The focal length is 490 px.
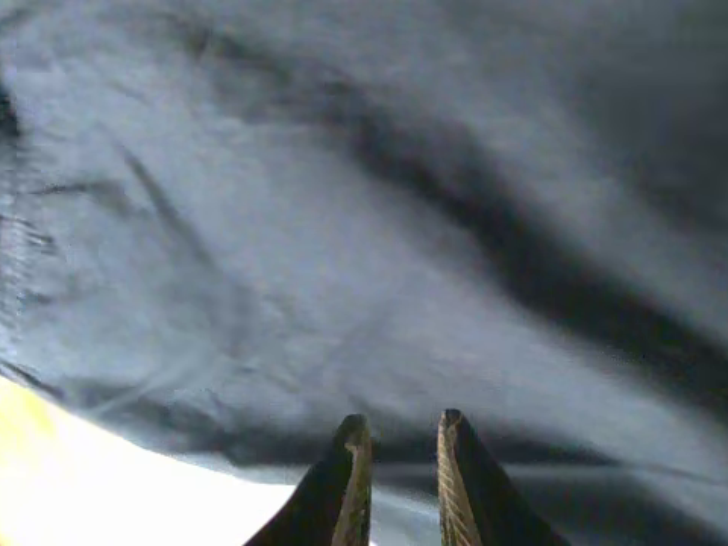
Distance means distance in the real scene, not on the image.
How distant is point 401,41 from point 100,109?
160 millimetres

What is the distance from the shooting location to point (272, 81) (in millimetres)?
204

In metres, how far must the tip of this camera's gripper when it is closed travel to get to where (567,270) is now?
0.103

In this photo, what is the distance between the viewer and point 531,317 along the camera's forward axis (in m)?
0.176

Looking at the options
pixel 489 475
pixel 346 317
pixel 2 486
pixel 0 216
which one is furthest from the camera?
pixel 2 486

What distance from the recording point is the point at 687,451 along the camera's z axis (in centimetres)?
16.2

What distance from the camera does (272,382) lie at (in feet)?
0.784

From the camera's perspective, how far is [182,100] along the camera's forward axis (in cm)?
22.6

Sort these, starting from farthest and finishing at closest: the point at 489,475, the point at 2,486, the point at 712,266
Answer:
the point at 2,486
the point at 712,266
the point at 489,475

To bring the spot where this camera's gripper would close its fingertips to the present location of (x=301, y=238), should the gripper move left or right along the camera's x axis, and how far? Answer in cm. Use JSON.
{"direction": "left", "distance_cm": 3.3}

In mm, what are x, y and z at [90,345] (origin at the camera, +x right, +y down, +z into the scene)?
(-156, 41, 293)

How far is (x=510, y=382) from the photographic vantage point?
0.185m

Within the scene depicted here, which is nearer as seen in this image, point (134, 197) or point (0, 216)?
point (134, 197)

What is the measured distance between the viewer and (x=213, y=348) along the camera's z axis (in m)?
0.251

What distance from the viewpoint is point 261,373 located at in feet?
0.790

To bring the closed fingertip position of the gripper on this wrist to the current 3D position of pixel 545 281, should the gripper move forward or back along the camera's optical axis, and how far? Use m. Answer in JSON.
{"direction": "forward", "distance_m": 0.077}

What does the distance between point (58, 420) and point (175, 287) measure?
149mm

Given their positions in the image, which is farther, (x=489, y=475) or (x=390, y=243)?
(x=390, y=243)

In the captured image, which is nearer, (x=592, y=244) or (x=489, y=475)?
(x=489, y=475)

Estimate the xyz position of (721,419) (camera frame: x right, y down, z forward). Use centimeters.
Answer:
(12.0, 4.9, 15.5)

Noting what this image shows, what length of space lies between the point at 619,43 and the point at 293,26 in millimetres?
120

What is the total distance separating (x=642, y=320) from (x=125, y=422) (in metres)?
0.277

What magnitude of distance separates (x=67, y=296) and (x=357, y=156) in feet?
0.666

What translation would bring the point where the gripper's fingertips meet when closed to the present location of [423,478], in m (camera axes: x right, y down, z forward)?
(0.019, 0.054, 0.116)

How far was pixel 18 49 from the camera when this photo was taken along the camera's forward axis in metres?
0.267

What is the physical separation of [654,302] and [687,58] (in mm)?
76

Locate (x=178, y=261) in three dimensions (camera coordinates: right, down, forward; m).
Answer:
(-0.091, -0.006, 0.249)
